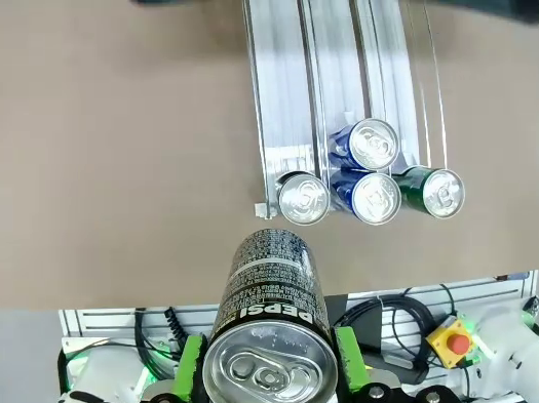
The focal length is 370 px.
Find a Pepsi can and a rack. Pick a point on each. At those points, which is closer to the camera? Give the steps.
Pepsi can: pixel (268, 332), depth ≈ 12.7 cm
Rack: pixel (324, 92), depth ≈ 45.2 cm
Depths: 12.7 < 45.2
Closer: Pepsi can
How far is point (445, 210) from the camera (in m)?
0.348
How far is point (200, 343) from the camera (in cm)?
14.1
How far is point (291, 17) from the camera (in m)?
0.428
